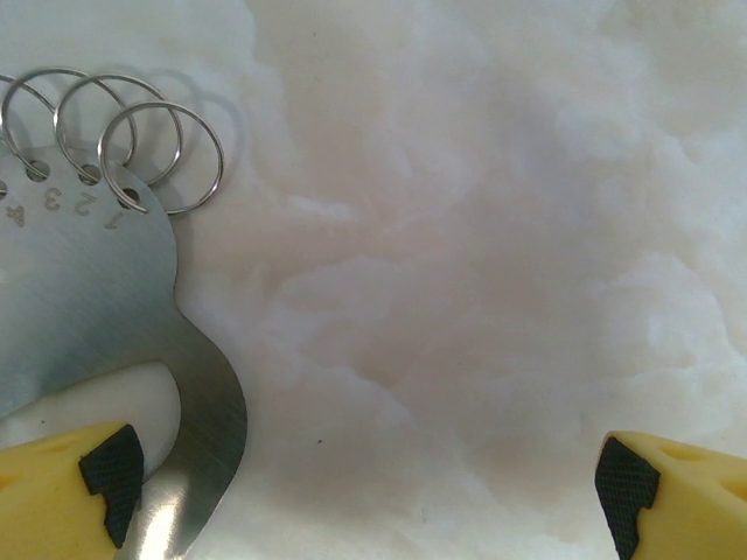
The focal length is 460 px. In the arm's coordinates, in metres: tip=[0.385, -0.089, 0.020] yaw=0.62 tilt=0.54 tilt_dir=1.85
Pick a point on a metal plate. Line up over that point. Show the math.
Metal plate: pixel (89, 309)
Where the gripper would land: (362, 439)
Error right in the picture ≈ -0.057 m
Error up in the picture ≈ 0.028 m
Picture right, in the arm's axes = (cos(yaw), sin(yaw)) = (cos(0.62), sin(0.62)) = (0.814, 0.581)
Picture up, in the arm's axes = (-sin(yaw), cos(yaw)) = (-0.581, 0.814)
Move = error right × picture right + error up × picture up = -0.057 × (0.814, 0.581) + 0.028 × (-0.581, 0.814) = (-0.063, -0.010) m
Goal = tip + move = (0.385, -0.089) + (-0.063, -0.010) = (0.322, -0.099) m
Length of the move = √((-0.063)² + (-0.010)²) = 0.064 m
Lined up to begin with (within 0.02 m)? 0.064 ≥ 0.02, so no
